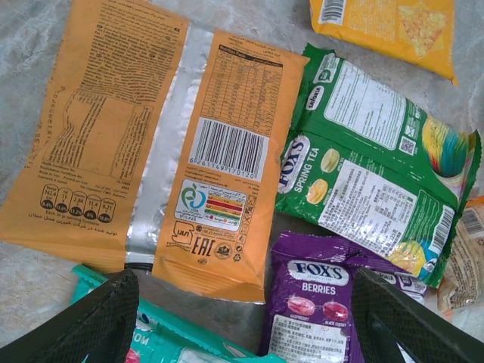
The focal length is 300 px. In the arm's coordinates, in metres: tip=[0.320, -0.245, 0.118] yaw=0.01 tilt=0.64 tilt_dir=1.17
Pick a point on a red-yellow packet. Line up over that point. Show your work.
Red-yellow packet: at (411, 30)
Where the gripper would land: (206, 253)
Gap right in the picture ~ 0.163 m
Gap up in the picture ~ 0.165 m
Picture right, in the arm's axes = (cos(yaw), sin(yaw)) = (cos(0.01), sin(0.01)) = (1.000, 0.010)
Picture up, in the arm's axes = (-sin(yaw), cos(yaw)) = (-0.010, 1.000)
Move = gap right * picture right + gap up * picture up = 0.163 * (1.000, 0.010) + 0.165 * (-0.010, 1.000) = (0.161, 0.167) m
Target = tip + move = (0.320, -0.245) + (0.161, 0.167) = (0.481, -0.078) m
Length of the move = sqrt(0.161**2 + 0.167**2) = 0.232 m
Lined up before the move (within 0.02 m)? 0.232 >= 0.02, so no
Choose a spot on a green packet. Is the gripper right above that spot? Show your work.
Green packet: at (375, 172)
Where the gripper would land: (206, 253)
Gap right in the picture ~ 0.119 m
Gap up in the picture ~ 0.051 m
Picture right, in the arm's axes = (cos(yaw), sin(yaw)) = (cos(0.01), sin(0.01)) = (1.000, 0.010)
Picture up, in the arm's axes = (-sin(yaw), cos(yaw)) = (-0.010, 1.000)
Move = gap right * picture right + gap up * picture up = 0.119 * (1.000, 0.010) + 0.051 * (-0.010, 1.000) = (0.118, 0.052) m
Target = tip + move = (0.320, -0.245) + (0.118, 0.052) = (0.438, -0.193) m
Length of the move = sqrt(0.118**2 + 0.052**2) = 0.129 m
Lined up (within 0.02 m)? 0.129 >= 0.02, so no
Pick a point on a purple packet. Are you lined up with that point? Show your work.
Purple packet: at (308, 328)
Where the gripper would land: (206, 253)
Gap right in the picture ~ 0.066 m
Gap up in the picture ~ -0.051 m
Picture right, in the arm's axes = (cos(yaw), sin(yaw)) = (cos(0.01), sin(0.01)) = (1.000, 0.010)
Picture up, in the arm's axes = (-sin(yaw), cos(yaw)) = (-0.010, 1.000)
Move = gap right * picture right + gap up * picture up = 0.066 * (1.000, 0.010) + (-0.051) * (-0.010, 1.000) = (0.067, -0.050) m
Target = tip + move = (0.320, -0.245) + (0.067, -0.050) = (0.387, -0.295) m
Length of the move = sqrt(0.067**2 + (-0.050)**2) = 0.084 m
Lined up (within 0.02 m)? 0.084 >= 0.02, so no
